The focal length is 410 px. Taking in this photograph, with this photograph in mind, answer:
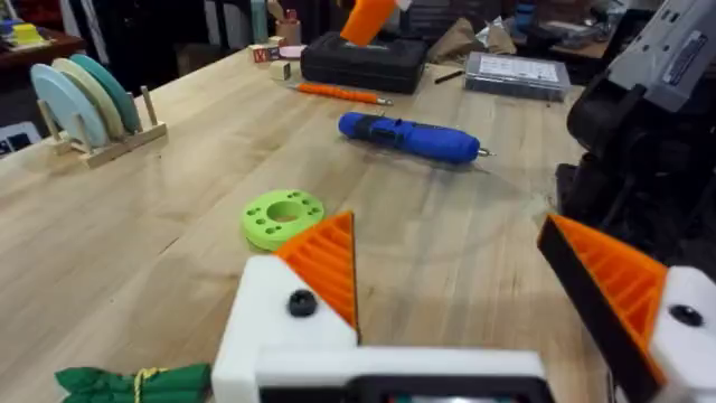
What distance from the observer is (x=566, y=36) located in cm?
147.4

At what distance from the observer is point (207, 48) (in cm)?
229.6

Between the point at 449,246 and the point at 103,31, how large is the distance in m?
2.44

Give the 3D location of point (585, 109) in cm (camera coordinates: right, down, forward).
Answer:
(22.2, -9.3, 39.2)

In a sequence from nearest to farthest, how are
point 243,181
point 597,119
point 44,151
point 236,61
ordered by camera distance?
point 597,119 < point 243,181 < point 44,151 < point 236,61

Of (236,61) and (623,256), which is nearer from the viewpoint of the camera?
(623,256)

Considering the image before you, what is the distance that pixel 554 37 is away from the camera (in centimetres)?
147.8

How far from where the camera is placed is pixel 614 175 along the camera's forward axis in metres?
0.41

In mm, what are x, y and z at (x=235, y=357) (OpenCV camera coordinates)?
(-34, 43, 114)

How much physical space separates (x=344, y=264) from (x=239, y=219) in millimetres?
317

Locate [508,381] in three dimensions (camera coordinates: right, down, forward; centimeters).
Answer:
(3.9, 4.4, 10.2)

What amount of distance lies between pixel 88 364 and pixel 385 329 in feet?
0.76

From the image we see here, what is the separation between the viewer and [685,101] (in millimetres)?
344

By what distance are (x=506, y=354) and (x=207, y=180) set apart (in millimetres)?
476

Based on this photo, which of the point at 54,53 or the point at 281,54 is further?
the point at 54,53

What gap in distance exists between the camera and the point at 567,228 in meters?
0.18

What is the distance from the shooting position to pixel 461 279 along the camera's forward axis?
394mm

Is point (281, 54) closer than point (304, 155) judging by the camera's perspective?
No

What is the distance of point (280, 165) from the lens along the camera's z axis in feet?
1.82

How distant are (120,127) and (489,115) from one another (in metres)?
0.58

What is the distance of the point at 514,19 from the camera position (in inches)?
71.48

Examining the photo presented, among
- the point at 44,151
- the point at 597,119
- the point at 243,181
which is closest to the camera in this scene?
the point at 597,119

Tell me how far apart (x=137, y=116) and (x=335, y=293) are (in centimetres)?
52.8
